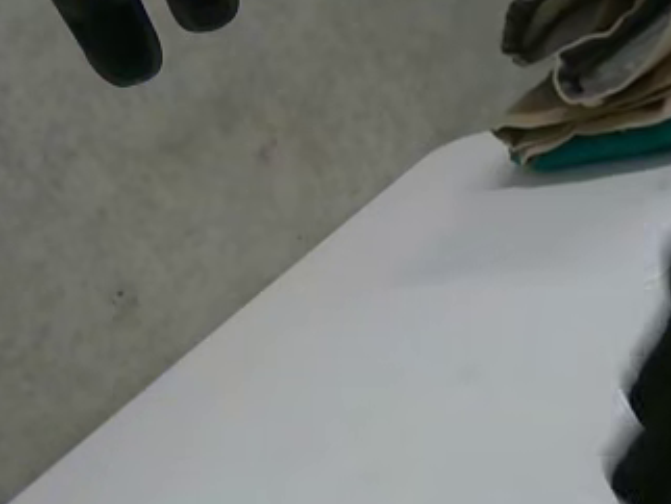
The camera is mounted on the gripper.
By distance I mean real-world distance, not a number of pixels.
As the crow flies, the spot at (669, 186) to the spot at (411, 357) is 21.5 centimeters.
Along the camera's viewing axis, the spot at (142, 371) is 71.5 centimeters out.
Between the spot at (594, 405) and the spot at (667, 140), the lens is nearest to the spot at (594, 405).
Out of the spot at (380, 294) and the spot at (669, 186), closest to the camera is the spot at (669, 186).
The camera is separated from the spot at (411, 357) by 50.8 centimeters.
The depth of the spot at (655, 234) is 49.1 centimeters.
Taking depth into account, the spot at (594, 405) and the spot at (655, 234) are 16.5 centimeters apart.
